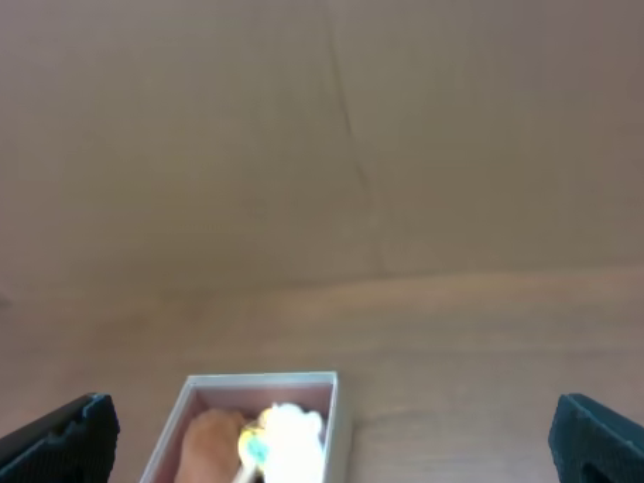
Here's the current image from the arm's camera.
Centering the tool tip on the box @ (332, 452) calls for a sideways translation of 0.3 centimeters right.
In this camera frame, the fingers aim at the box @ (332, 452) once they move down.
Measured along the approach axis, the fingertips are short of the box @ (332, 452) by 26.4 centimeters.
